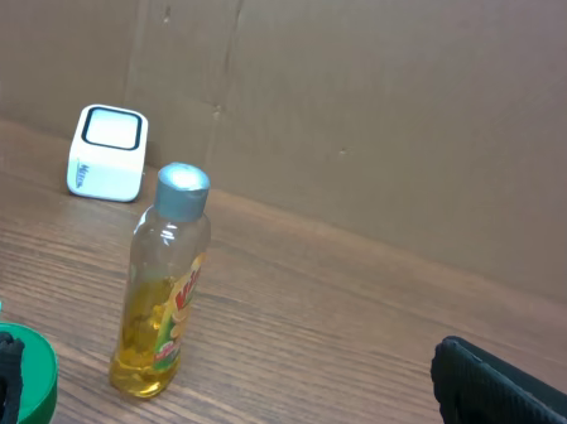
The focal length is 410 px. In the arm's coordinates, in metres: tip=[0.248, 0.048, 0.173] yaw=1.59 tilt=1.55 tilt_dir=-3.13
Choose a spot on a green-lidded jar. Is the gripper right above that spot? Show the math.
Green-lidded jar: pixel (41, 365)
Where the gripper would land: below the image
Error right in the image ≈ -0.072 m
Error up in the image ≈ 0.070 m
Image right, in the arm's axes = (cos(yaw), sin(yaw)) = (cos(1.59), sin(1.59)) = (-0.019, 1.000)
Image up, in the arm's axes = (-sin(yaw), cos(yaw)) = (-1.000, -0.019)
Move = error right × image right + error up × image up = -0.072 × (-0.019, 1.000) + 0.070 × (-1.000, -0.019) = (-0.069, -0.073) m
Target = tip + move = (0.248, 0.048) + (-0.069, -0.073) = (0.179, -0.025) m
Length of the move = √((-0.069)² + (-0.073)²) = 0.100 m
Lined up (within 0.02 m)? 0.100 ≥ 0.02, so no
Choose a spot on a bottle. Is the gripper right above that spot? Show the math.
Bottle: pixel (172, 231)
Where the gripper would land: below the image
Error right in the image ≈ -0.026 m
Error up in the image ≈ 0.138 m
Image right, in the arm's axes = (cos(yaw), sin(yaw)) = (cos(1.59), sin(1.59)) = (-0.019, 1.000)
Image up, in the arm's axes = (-sin(yaw), cos(yaw)) = (-1.000, -0.019)
Move = error right × image right + error up × image up = -0.026 × (-0.019, 1.000) + 0.138 × (-1.000, -0.019) = (-0.138, -0.029) m
Target = tip + move = (0.248, 0.048) + (-0.138, -0.029) = (0.110, 0.019) m
Length of the move = √((-0.138)² + (-0.029)²) = 0.141 m
Lined up (within 0.02 m)? 0.141 ≥ 0.02, so no
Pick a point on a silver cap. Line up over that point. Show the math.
Silver cap: pixel (183, 182)
Where the gripper would land: below the image
Error right in the image ≈ -0.026 m
Error up in the image ≈ 0.146 m
Image right, in the arm's axes = (cos(yaw), sin(yaw)) = (cos(1.59), sin(1.59)) = (-0.019, 1.000)
Image up, in the arm's axes = (-sin(yaw), cos(yaw)) = (-1.000, -0.019)
Move = error right × image right + error up × image up = -0.026 × (-0.019, 1.000) + 0.146 × (-1.000, -0.019) = (-0.146, -0.029) m
Target = tip + move = (0.248, 0.048) + (-0.146, -0.029) = (0.102, 0.019) m
Length of the move = √((-0.146)² + (-0.029)²) = 0.149 m
Lined up before the move (within 0.02 m)? 0.149 ≥ 0.02, so no
